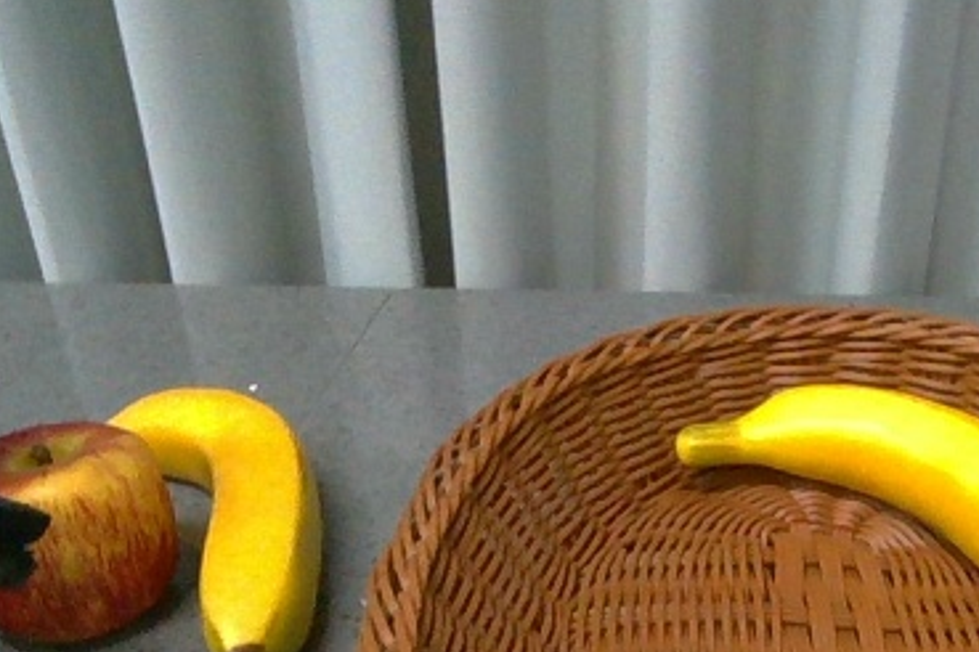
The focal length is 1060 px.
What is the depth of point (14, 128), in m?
0.60
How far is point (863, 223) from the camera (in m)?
0.62
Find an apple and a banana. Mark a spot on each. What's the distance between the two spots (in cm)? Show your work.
Apple: at (107, 552), depth ≈ 33.8 cm
Banana: at (218, 441), depth ≈ 40.1 cm
Difference in the image plane ≈ 3.9 cm
Depth difference = 40.1 - 33.8 = 6.3 cm
Distance = √(difference in the image plane² + depth difference²) = √(3.9² + 6.3²) = 7.4 cm
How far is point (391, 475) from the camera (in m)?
0.44
